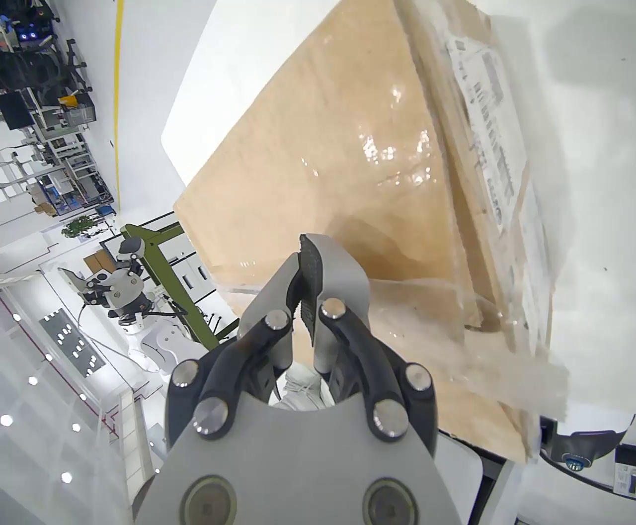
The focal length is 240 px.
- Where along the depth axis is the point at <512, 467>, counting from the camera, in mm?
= 383
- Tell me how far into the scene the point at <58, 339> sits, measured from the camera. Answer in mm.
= 5154
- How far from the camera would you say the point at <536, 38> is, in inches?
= 5.2
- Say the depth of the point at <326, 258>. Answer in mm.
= 102
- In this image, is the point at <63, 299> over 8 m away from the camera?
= No
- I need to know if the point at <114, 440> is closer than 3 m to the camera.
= No
